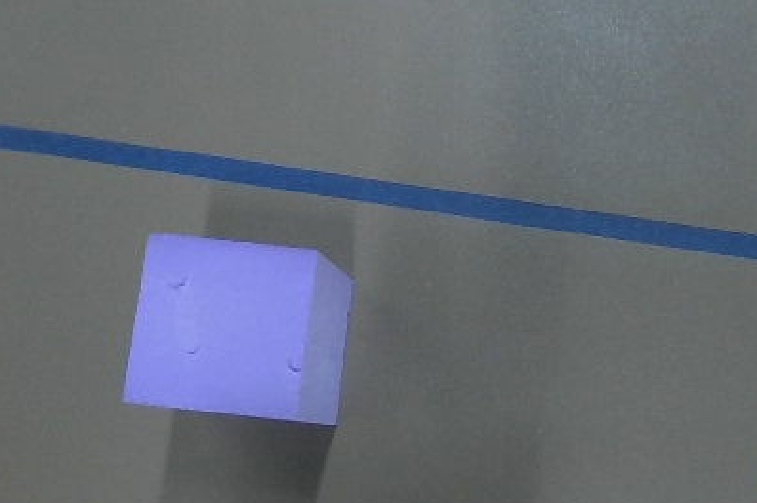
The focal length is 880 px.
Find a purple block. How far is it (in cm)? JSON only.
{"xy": [239, 336], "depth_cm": 30.4}
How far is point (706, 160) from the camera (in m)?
0.365
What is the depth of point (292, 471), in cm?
35.9
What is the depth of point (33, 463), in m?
0.364
